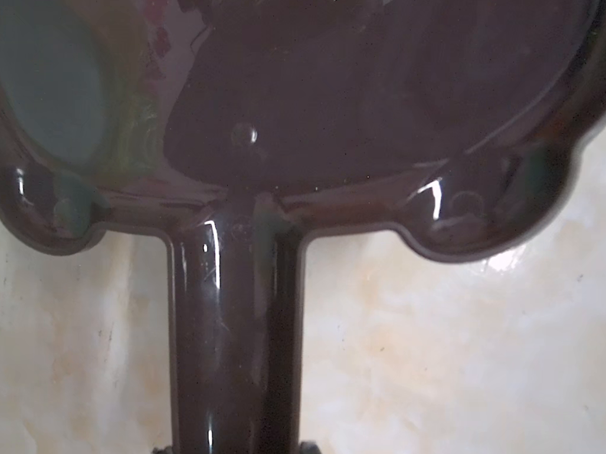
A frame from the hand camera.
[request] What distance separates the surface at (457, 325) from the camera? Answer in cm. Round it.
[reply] ~14 cm
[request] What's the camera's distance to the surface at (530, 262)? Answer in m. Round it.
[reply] ~0.13 m
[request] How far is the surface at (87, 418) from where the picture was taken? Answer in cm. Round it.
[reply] ~15 cm
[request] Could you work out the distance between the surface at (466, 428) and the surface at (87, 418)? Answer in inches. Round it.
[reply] ~6 in
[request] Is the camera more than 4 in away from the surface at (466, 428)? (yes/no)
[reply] yes
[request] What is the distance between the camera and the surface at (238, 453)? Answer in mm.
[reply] ~77 mm
